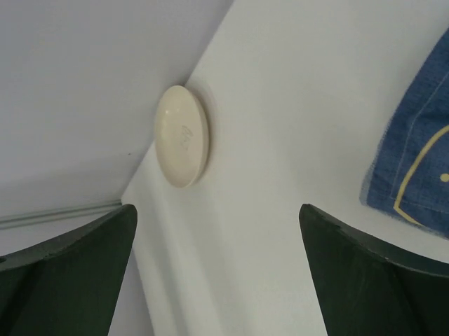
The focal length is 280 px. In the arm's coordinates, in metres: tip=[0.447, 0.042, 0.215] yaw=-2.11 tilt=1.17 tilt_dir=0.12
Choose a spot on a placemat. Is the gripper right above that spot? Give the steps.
Placemat: pixel (417, 176)
Spot straight below the gripper: (375, 187)
Offset right in the picture: about 0.030 m
Offset up in the picture: about 0.012 m
Picture right, in the arm's axes = (cos(yaw), sin(yaw)) = (cos(-2.11), sin(-2.11)) = (-0.513, -0.858)
Picture up, in the arm's axes = (-sin(yaw), cos(yaw)) = (0.858, -0.513)
Move = offset right * picture right + offset up * picture up = 0.030 * (-0.513, -0.858) + 0.012 * (0.858, -0.513) = (-0.005, -0.032) m
Goal = tip + move = (0.447, 0.042) + (-0.005, -0.032) = (0.442, 0.010) m
Length of the move = sqrt((-0.005)^2 + (-0.032)^2) = 0.032 m
Lined up (within 0.02 m)? 0.032 >= 0.02, so no
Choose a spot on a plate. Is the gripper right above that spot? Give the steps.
Plate: pixel (183, 136)
Spot straight below the gripper: (375, 187)
Offset right in the picture: about -0.391 m
Offset up in the picture: about 0.065 m
Picture right, in the arm's axes = (cos(yaw), sin(yaw)) = (cos(-2.11), sin(-2.11)) = (-0.513, -0.858)
Picture up, in the arm's axes = (-sin(yaw), cos(yaw)) = (0.858, -0.513)
Move = offset right * picture right + offset up * picture up = -0.391 * (-0.513, -0.858) + 0.065 * (0.858, -0.513) = (0.256, 0.302) m
Goal = tip + move = (0.447, 0.042) + (0.256, 0.302) = (0.703, 0.344) m
Length of the move = sqrt(0.256^2 + 0.302^2) = 0.396 m
Lined up (within 0.02 m)? 0.396 >= 0.02, so no
